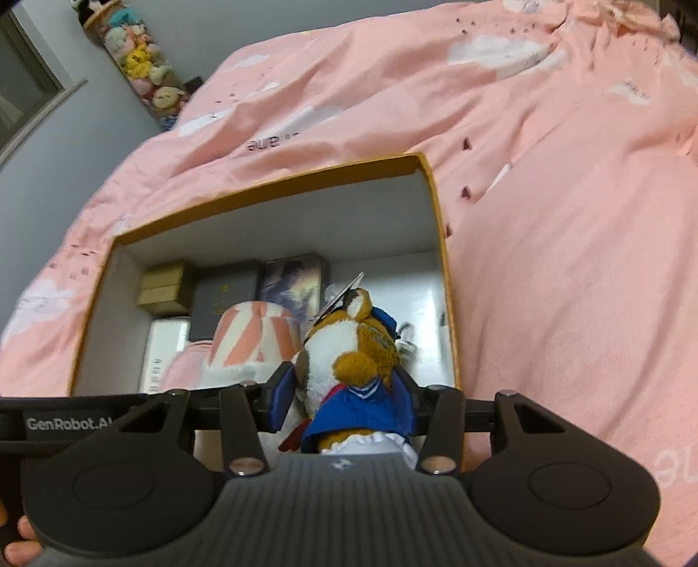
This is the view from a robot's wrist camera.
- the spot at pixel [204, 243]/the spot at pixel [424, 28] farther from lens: spot at pixel [424, 28]
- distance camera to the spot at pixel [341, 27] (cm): 45
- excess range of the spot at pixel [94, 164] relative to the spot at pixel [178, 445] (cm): 112
